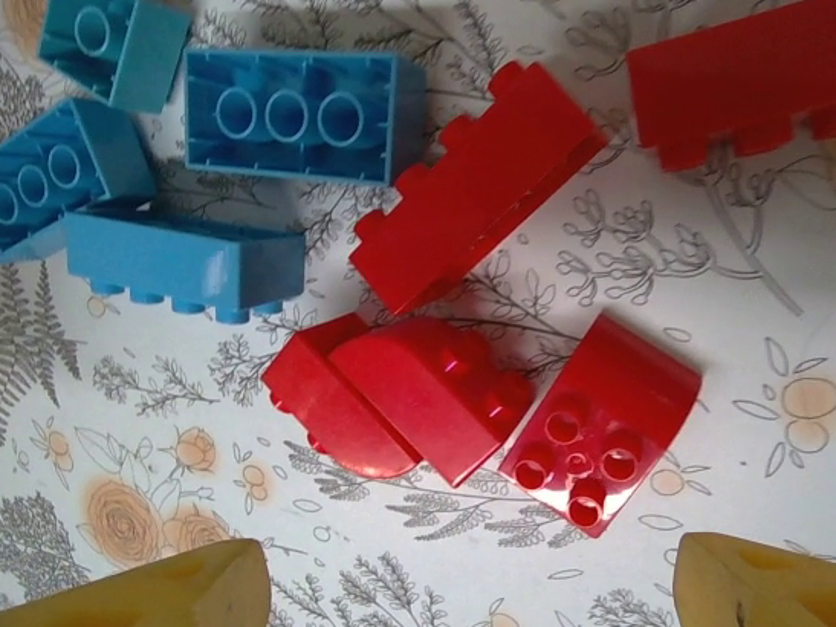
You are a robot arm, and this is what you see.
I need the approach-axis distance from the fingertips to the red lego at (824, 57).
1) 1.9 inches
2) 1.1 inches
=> 1) 1.9 inches
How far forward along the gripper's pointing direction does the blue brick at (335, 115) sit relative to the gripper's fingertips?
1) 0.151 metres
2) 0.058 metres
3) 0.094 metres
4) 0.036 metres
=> 3) 0.094 metres
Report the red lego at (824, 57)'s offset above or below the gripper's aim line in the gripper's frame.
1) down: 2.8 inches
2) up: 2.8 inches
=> 2) up: 2.8 inches
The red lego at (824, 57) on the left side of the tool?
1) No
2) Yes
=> 1) No
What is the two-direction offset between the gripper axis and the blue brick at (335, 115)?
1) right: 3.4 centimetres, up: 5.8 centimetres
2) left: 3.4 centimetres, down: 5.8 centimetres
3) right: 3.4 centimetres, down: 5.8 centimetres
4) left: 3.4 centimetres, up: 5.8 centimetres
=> 4) left: 3.4 centimetres, up: 5.8 centimetres
